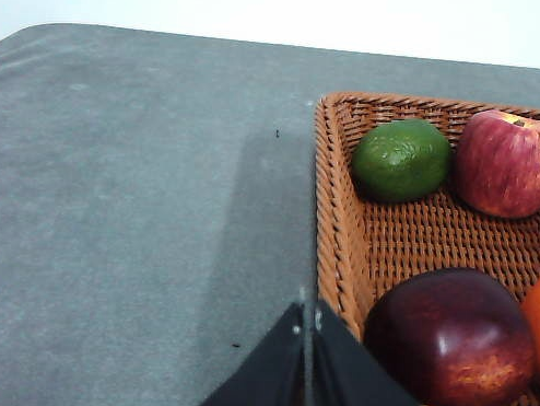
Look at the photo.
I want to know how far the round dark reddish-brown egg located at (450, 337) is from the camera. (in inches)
7.3
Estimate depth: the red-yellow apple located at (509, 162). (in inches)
12.3
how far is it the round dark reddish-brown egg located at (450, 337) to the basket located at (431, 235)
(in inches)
6.0
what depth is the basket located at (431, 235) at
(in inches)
13.0
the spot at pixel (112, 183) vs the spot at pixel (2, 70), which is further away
spot at pixel (2, 70)
